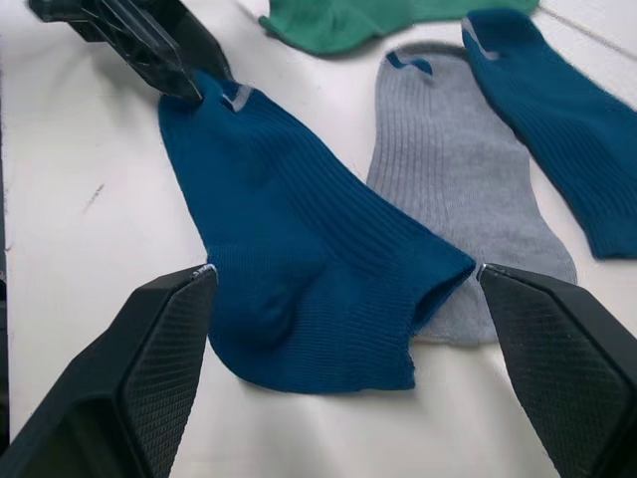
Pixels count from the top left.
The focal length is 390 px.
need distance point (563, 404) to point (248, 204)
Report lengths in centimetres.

14.2 centimetres

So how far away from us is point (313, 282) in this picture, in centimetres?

15.4 centimetres

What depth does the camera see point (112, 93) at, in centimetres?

24.7 centimetres

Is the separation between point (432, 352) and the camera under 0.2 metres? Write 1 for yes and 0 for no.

1

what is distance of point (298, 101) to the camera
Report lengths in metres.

0.236 metres

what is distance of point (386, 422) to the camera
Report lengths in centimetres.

12.9 centimetres

